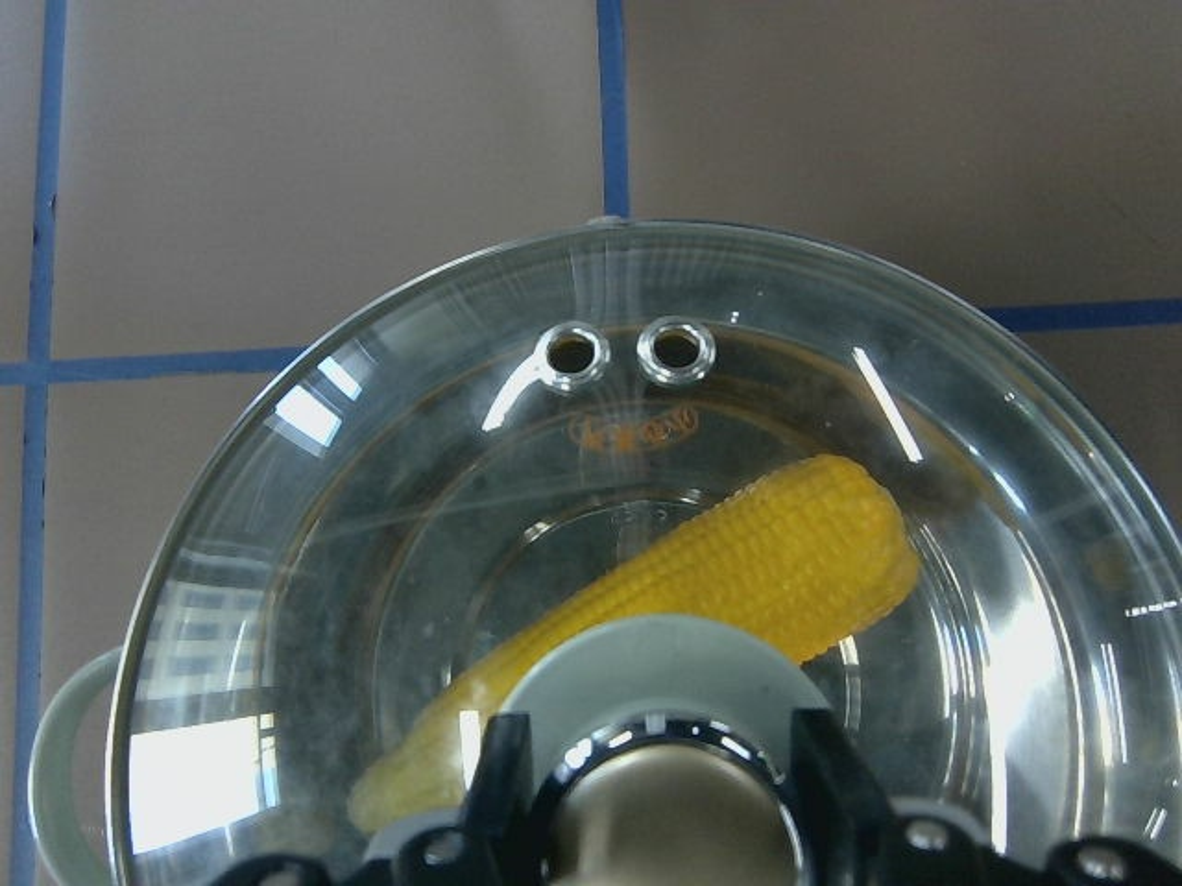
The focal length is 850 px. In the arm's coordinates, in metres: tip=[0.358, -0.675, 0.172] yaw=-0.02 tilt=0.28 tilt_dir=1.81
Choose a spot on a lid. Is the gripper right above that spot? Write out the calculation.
Lid: at (560, 395)
Going straight down, the gripper lands at: (660, 758)
Gap right in the image ≈ -0.028 m
Gap up in the image ≈ 0.087 m
Image right, in the arm's axes = (cos(yaw), sin(yaw)) = (cos(-0.02), sin(-0.02)) = (1.000, -0.020)
Image up, in the arm's axes = (-sin(yaw), cos(yaw)) = (0.020, 1.000)
Move = gap right × image right + gap up × image up = -0.028 × (1.000, -0.020) + 0.087 × (0.020, 1.000) = (-0.026, 0.088) m
Goal = tip + move = (0.358, -0.675) + (-0.026, 0.088) = (0.332, -0.587) m
Length of the move = √((-0.026)² + 0.088²) = 0.092 m
Lined up (within 0.02 m)? 0.092 ≥ 0.02, so no
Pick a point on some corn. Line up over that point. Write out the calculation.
Corn: at (802, 558)
Going straight down, the gripper lands at: (660, 758)
Gap right in the image ≈ 0.039 m
Gap up in the image ≈ 0.039 m
Image right, in the arm's axes = (cos(yaw), sin(yaw)) = (cos(-0.02), sin(-0.02)) = (1.000, -0.020)
Image up, in the arm's axes = (-sin(yaw), cos(yaw)) = (0.020, 1.000)
Move = gap right × image right + gap up × image up = 0.039 × (1.000, -0.020) + 0.039 × (0.020, 1.000) = (0.040, 0.038) m
Goal = tip + move = (0.358, -0.675) + (0.040, 0.038) = (0.398, -0.637) m
Length of the move = √(0.040² + 0.038²) = 0.055 m
Lined up already (within 0.02 m)? 0.055 ≥ 0.02, so no
